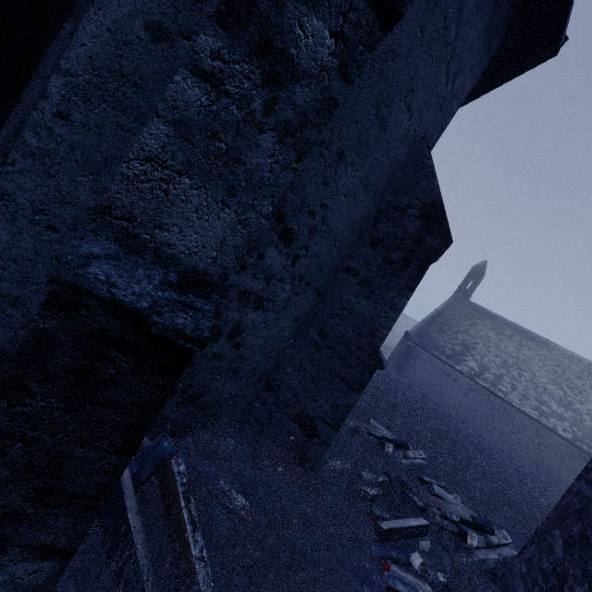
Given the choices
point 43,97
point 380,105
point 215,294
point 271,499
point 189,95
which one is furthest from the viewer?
point 271,499

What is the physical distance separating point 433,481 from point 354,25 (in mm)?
7889

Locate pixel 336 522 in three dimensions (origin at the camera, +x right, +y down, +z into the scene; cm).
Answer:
(51, 287, 375)

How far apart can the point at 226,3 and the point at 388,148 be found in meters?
2.92

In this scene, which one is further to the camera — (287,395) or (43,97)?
(287,395)

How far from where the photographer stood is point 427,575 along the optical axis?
404 cm

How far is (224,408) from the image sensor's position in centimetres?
397

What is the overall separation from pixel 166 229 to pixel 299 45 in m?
1.01

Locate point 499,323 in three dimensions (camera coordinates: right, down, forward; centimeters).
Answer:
(1824, 244, 2647)

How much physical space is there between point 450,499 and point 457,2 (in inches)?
309

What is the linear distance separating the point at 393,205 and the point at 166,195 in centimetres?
348

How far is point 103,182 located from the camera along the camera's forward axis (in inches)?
82.7

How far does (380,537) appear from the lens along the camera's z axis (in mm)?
4078

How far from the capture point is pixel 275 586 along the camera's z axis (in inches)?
95.1

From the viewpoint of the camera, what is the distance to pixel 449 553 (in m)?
4.75

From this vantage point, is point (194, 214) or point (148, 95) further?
point (148, 95)

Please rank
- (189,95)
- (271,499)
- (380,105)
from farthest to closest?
(271,499) → (380,105) → (189,95)

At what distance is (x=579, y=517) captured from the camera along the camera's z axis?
4.09m

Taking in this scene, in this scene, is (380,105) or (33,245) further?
(380,105)

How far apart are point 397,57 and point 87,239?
334 cm

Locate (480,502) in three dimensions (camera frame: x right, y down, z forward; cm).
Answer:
(418, 468, 671)

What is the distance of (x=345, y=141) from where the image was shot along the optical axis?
3.04 meters

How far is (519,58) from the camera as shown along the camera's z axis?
4543 millimetres
